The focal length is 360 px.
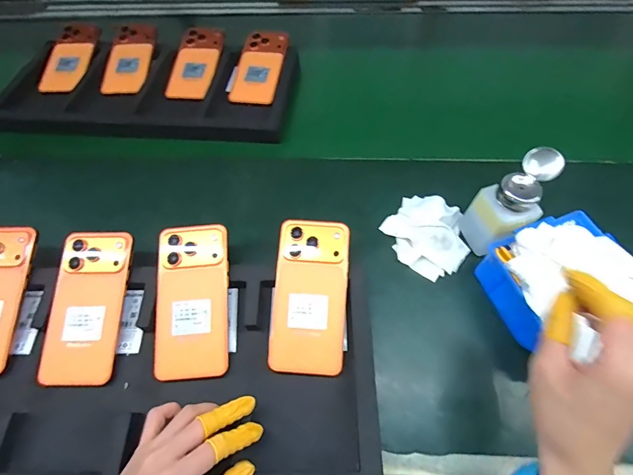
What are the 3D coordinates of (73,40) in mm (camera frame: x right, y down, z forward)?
(-439, -357, 645)

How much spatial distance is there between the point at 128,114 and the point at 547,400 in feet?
2.11

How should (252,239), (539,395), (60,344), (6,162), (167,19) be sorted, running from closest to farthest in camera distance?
1. (539,395)
2. (60,344)
3. (252,239)
4. (6,162)
5. (167,19)

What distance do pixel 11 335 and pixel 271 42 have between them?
55.9 centimetres

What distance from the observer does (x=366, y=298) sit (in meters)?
0.39

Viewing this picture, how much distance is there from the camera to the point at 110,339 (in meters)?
0.38

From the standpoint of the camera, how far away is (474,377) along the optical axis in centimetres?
39.8

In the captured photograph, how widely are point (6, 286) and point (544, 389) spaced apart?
0.52 metres

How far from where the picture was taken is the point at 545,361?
254mm

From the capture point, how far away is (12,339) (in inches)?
15.16

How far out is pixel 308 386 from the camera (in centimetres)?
35.9

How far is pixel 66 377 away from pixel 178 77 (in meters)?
0.48

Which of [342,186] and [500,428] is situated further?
[342,186]

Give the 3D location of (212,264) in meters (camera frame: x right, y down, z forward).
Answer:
(-0.116, 0.030, 0.397)

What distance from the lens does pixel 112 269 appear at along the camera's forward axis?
15.73 inches

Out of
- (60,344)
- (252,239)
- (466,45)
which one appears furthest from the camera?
(466,45)

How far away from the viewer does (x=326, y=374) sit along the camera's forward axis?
363mm

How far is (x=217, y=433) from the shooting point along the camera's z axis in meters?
0.31

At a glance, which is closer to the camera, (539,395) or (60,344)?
(539,395)

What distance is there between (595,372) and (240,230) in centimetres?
39.4

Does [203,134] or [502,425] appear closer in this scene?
[502,425]

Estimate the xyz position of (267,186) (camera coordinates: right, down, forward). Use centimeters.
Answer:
(-6.8, -7.2, 50.0)

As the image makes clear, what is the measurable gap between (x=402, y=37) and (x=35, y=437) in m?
0.84
